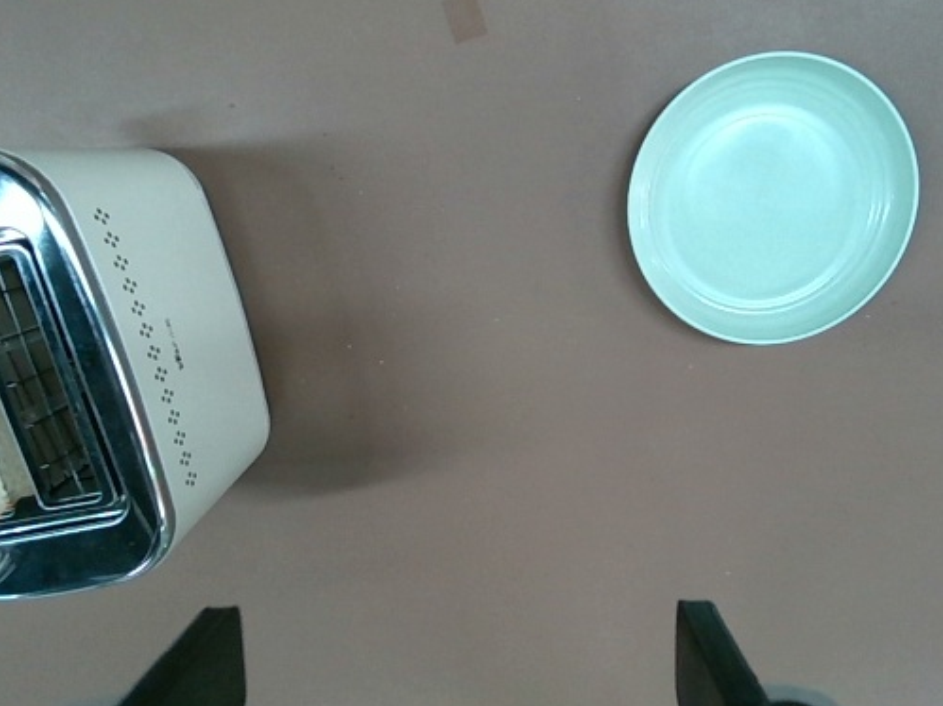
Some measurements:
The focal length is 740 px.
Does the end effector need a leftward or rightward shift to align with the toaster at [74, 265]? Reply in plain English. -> To bring the tool in line with the toaster at [74, 265], nudge it left.
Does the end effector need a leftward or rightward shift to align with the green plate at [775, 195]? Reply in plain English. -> To bring the tool in line with the green plate at [775, 195], nudge it right.
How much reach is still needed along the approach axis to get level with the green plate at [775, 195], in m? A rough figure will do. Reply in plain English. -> In the gripper's forward direction, the gap from the tips to the green plate at [775, 195] measures 0.37 m.
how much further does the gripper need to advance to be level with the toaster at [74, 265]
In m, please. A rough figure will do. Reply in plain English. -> The approach depth from the fingertips to the toaster at [74, 265] is about 0.21 m.
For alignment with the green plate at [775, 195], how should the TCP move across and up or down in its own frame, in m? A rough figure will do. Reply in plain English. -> The alignment correction needed for the green plate at [775, 195] in the gripper's own frame is 0.20 m right and 0.14 m up.
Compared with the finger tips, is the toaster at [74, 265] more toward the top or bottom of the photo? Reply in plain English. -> The toaster at [74, 265] is nearer the top of the photo than the finger tips.
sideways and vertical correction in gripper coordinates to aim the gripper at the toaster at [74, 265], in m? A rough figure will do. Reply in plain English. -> The in-plane displacement from the gripper axis to the toaster at [74, 265] amounts to 0.21 m left and 0.08 m up.
